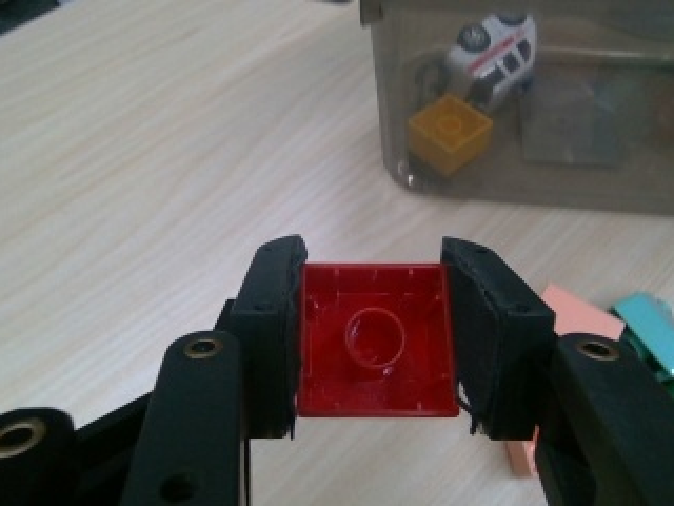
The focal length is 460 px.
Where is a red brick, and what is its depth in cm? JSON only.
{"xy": [373, 340], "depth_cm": 9.5}
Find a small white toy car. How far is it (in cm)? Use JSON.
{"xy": [496, 49], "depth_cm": 24.4}
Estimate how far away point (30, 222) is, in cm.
26.5
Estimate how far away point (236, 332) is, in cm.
7.6
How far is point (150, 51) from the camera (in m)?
0.33
